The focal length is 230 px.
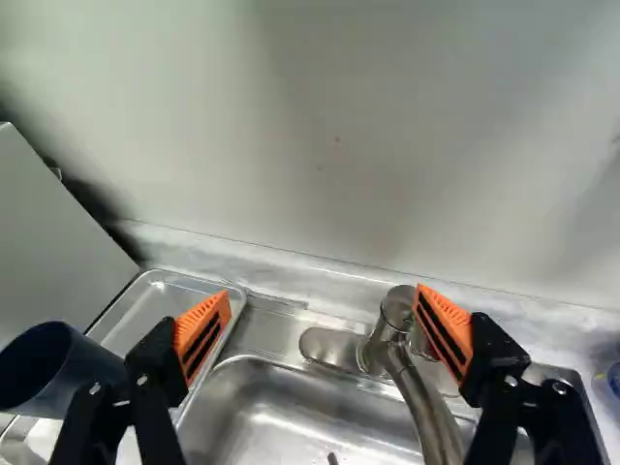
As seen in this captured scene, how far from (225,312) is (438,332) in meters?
0.148

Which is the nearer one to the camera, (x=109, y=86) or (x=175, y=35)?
(x=175, y=35)

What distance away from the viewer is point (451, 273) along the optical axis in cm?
35.1

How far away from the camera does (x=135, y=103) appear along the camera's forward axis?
276 mm

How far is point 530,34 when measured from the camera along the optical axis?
155mm

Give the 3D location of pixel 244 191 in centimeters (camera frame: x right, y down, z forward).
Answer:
(-10.7, -7.3, 33.4)

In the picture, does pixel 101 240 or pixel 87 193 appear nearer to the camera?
pixel 101 240

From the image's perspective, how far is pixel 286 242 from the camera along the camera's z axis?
1.303 ft

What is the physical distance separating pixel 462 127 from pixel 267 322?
0.397 meters

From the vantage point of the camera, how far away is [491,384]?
0.327 feet

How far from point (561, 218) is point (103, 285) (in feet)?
2.165

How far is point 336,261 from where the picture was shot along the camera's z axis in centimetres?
39.5

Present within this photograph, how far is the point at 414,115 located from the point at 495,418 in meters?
0.224

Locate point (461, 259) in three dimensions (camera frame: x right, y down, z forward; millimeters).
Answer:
(200, 25, 325)

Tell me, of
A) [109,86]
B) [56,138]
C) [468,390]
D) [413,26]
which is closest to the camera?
[468,390]

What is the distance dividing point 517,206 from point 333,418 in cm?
47.9

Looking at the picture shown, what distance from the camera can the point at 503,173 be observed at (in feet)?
0.753

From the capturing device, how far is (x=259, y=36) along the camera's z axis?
0.199m

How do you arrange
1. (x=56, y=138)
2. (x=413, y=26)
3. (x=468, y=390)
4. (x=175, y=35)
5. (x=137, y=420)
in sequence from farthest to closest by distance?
(x=56, y=138) → (x=175, y=35) → (x=413, y=26) → (x=468, y=390) → (x=137, y=420)

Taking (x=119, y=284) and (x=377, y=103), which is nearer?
(x=377, y=103)

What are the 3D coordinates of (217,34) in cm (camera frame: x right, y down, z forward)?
(-9.1, -18.6, 20.5)

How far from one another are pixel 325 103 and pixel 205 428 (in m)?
0.508

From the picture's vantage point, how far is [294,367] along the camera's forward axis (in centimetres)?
37.2
